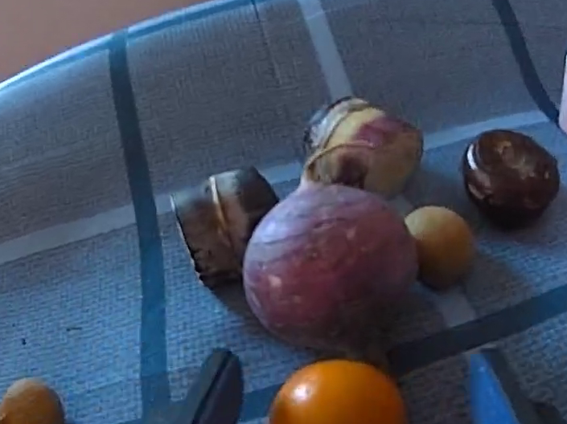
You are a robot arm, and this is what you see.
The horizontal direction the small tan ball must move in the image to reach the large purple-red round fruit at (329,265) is left.
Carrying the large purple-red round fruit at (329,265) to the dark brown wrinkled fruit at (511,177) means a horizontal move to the right in the frame.
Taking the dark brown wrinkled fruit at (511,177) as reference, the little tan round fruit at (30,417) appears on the left side in the photo.
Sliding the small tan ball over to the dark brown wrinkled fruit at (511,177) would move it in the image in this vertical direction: up.
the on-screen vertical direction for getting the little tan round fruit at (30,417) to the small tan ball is up
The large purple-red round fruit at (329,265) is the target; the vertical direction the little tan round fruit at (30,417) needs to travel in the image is up.
